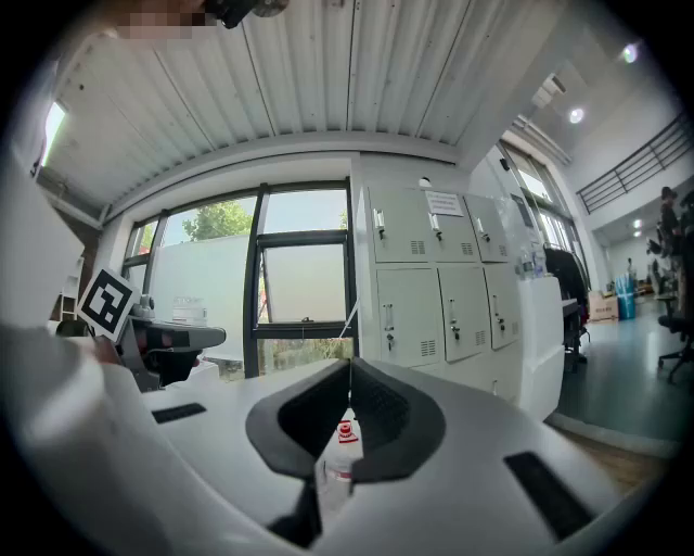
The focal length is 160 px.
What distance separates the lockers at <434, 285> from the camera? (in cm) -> 68
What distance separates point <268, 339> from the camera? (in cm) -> 127
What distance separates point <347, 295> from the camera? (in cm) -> 136
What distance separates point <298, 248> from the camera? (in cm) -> 153
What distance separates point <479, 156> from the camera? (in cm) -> 121
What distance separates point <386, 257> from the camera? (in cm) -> 70
